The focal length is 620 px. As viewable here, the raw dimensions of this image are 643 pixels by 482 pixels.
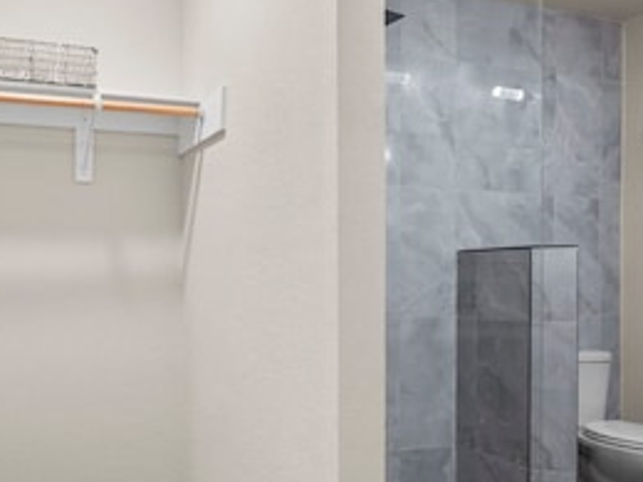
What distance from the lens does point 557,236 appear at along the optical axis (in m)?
3.65

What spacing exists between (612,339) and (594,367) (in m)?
0.38

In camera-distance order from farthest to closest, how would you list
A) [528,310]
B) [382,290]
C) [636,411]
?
[636,411], [528,310], [382,290]

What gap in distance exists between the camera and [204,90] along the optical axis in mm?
2377

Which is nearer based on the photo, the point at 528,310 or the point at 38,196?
the point at 38,196

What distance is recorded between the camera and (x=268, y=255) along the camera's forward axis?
1859 millimetres

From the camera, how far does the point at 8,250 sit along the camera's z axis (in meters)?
2.22

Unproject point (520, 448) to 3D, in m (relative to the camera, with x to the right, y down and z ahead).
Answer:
(0.76, 0.85, 2.72)

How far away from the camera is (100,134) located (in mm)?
2405

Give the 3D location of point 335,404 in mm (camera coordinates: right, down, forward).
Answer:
(17, 395, 1519)

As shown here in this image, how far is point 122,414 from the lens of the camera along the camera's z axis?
7.89 ft

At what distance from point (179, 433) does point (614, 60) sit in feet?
10.3

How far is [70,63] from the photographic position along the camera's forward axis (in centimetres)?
215

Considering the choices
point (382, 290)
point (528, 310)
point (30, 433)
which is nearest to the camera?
point (382, 290)

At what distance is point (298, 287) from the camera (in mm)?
1699

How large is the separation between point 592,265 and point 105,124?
8.99 ft

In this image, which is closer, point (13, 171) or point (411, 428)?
point (13, 171)

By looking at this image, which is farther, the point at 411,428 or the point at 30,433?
the point at 411,428

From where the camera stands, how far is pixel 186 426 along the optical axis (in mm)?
2504

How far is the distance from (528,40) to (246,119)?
4.84 ft

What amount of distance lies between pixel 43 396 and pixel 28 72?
1229mm

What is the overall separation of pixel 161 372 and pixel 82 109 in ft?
3.62

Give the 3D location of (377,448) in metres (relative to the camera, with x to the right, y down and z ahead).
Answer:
(0.12, 0.51, 1.55)
